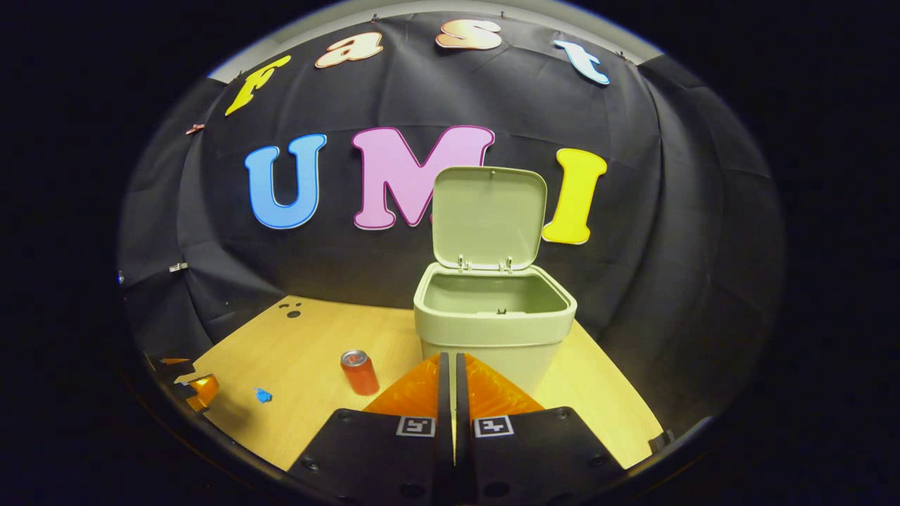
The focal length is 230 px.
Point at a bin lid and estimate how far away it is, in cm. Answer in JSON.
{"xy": [489, 201], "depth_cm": 36.1}
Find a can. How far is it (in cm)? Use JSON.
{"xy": [357, 367], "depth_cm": 33.3}
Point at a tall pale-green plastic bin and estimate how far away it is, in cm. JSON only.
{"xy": [492, 306], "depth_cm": 43.8}
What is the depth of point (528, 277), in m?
0.39
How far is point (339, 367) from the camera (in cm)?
44.6
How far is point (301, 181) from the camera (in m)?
0.49
